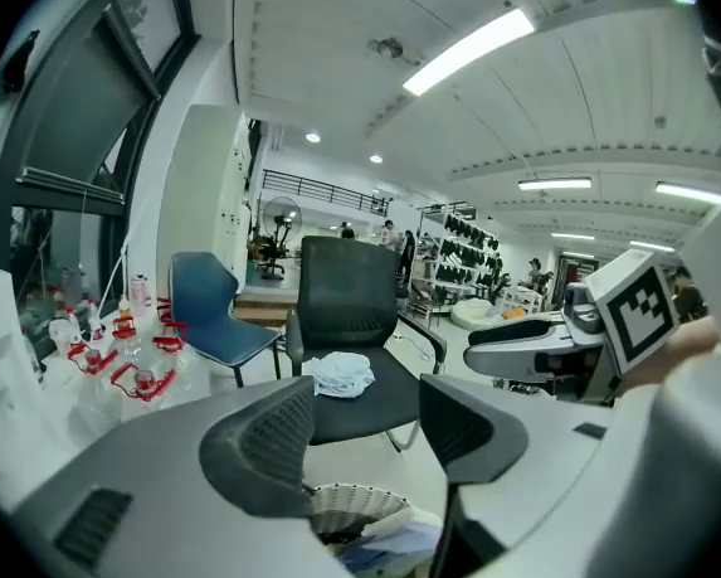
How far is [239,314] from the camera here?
1.84m

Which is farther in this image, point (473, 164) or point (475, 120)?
point (473, 164)

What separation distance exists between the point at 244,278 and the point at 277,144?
6032 millimetres

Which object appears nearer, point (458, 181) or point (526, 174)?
point (526, 174)

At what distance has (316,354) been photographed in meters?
0.78

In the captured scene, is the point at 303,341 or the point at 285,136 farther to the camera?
the point at 285,136

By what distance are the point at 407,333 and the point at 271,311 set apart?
1.67 metres

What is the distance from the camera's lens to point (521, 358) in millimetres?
112

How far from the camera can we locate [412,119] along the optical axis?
1.87m

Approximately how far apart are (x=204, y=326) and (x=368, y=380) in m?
0.84

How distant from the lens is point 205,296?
0.81 metres

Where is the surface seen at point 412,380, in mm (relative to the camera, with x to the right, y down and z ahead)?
(205, 371, 709)

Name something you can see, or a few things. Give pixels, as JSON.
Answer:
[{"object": "basket", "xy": [359, 506]}]

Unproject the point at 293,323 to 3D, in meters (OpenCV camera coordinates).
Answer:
(-0.221, 0.114, 0.611)

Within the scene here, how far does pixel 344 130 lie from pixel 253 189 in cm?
449.7

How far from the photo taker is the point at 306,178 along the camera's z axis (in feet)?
20.21

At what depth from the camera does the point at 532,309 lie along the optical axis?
2381 mm

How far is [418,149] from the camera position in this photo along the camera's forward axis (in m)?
2.55
